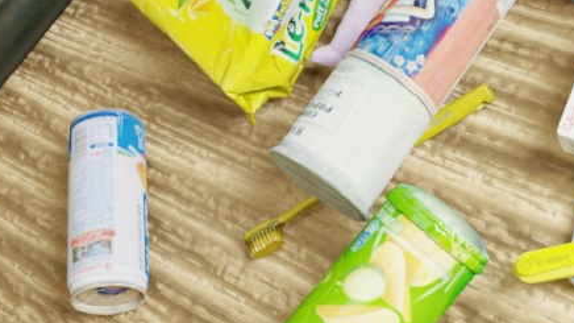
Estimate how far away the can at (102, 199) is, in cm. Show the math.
Opposite edges: (107, 109), (107, 314)
Actual size across the line of sight ≈ 14.1 cm
Size in the image = 314 − 109 = 205 px
Focal length ≈ 1210 px
Distance = focal length × actual size ÷ size in the image = 1210 × 14.1 ÷ 205 = 83.2 cm
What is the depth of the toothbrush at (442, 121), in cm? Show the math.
Opposite edges: (248, 251), (490, 89)
Actual size across the line of sight ≈ 18.6 cm
Size in the image = √((490 − 248)² + (251 − 89)²) = 291 px
Distance = focal length × actual size ÷ size in the image = 1210 × 18.6 ÷ 291 = 77.3 cm
